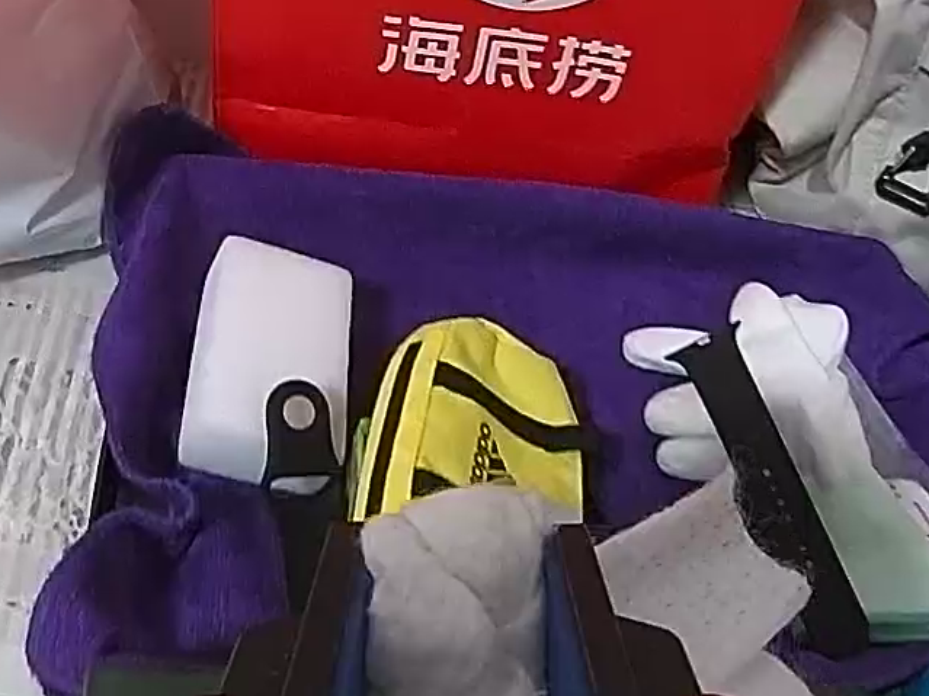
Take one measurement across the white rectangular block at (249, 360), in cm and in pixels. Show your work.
True size ≈ 5.2 cm
Edges: (191, 351), (347, 377)
Apparent size = √((347 − 191)² + (377 − 351)²) = 158 px
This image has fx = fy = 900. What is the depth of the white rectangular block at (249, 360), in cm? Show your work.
Distance = focal length × true size ÷ apparent size = 900 × 5.2 ÷ 158 = 29.6 cm
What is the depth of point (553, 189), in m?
0.38
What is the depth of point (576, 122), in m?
0.36
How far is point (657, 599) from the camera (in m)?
0.12
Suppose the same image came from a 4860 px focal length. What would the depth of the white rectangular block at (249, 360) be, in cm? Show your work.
Distance = focal length × true size ÷ apparent size = 4860 × 5.2 ÷ 158 = 159.9 cm
